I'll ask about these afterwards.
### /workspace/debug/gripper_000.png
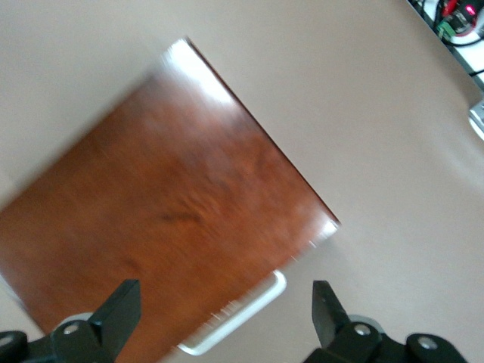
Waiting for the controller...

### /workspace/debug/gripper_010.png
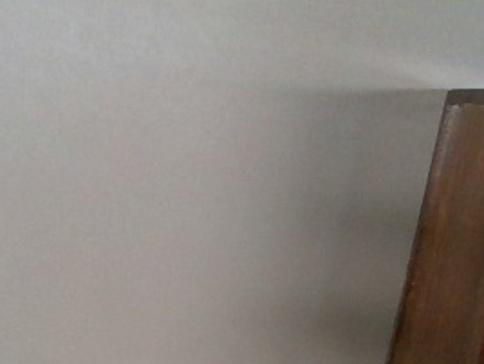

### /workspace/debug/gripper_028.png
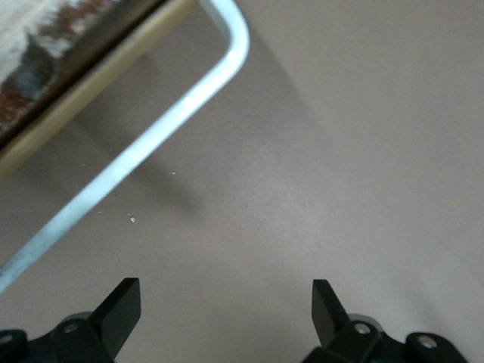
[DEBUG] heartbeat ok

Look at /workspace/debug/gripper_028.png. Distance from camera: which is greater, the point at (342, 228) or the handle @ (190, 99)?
point at (342, 228)
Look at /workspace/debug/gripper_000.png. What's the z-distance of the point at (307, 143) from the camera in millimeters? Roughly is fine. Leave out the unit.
516
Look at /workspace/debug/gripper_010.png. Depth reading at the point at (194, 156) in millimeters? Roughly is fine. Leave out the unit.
649
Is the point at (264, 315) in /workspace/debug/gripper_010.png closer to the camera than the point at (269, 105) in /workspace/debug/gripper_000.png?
no
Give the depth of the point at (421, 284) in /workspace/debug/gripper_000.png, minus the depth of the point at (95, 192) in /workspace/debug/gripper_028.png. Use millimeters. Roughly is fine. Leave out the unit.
327
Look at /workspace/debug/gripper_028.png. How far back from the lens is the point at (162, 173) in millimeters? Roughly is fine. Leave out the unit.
261
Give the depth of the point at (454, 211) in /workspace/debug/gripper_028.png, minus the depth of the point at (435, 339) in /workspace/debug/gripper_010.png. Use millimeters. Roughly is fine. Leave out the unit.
-183
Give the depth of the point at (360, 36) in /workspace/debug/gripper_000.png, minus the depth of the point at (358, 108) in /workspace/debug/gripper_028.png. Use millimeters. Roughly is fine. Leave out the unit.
203
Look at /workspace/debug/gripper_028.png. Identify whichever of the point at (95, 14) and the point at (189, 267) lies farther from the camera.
point at (189, 267)
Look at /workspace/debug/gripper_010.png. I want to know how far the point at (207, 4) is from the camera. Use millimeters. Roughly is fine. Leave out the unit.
632
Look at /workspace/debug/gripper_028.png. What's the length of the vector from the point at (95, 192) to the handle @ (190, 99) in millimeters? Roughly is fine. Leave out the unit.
89
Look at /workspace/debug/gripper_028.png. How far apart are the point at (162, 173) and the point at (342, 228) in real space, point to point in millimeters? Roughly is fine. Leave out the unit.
198
